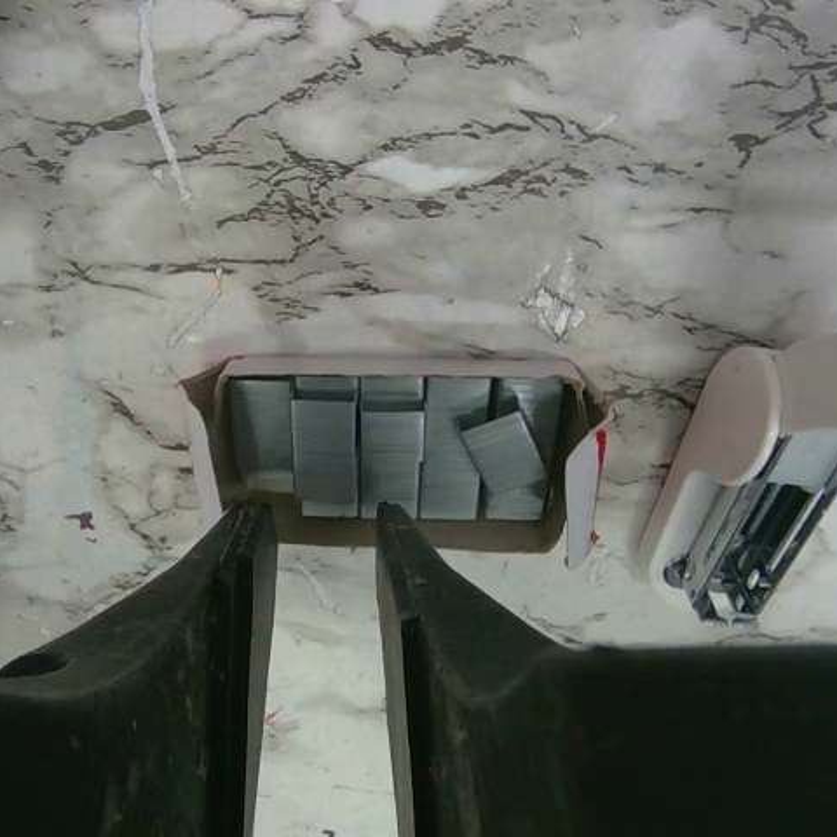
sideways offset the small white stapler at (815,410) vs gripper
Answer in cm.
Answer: right 7.9 centimetres
